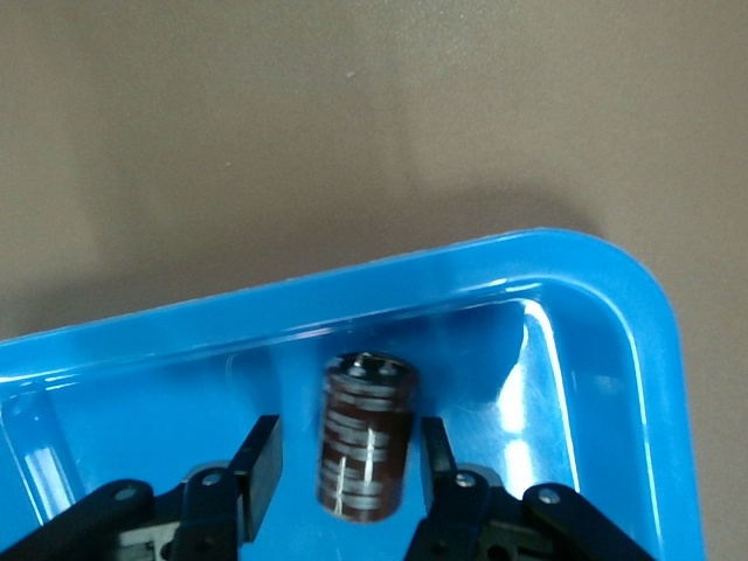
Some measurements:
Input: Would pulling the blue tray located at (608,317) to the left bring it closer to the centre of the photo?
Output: yes
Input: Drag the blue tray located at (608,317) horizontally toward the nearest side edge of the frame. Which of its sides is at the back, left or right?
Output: left
